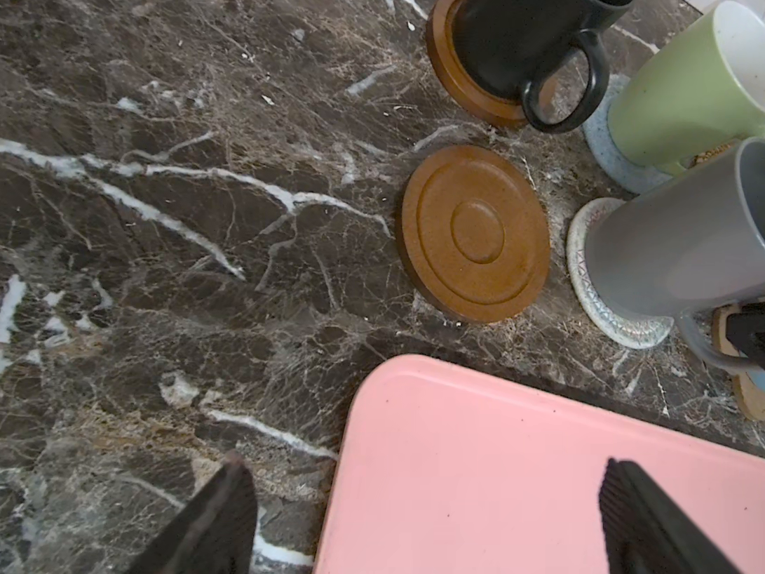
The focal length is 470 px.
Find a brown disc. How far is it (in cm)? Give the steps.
Position in the image: (472, 240)
Endpoints: (473, 146), (473, 320)
Span in pixels = 320 - 146 = 174 px
Physical span ≈ 10.7 cm
Distance from the camera = focal length × physical span / span in pixels = 470 × 10.7 / 174 = 28.9 cm
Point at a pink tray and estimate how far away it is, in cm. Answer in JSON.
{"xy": [463, 553], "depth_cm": 24.5}
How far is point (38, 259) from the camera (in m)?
0.205
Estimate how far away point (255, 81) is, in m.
0.272
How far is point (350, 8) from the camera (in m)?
0.316
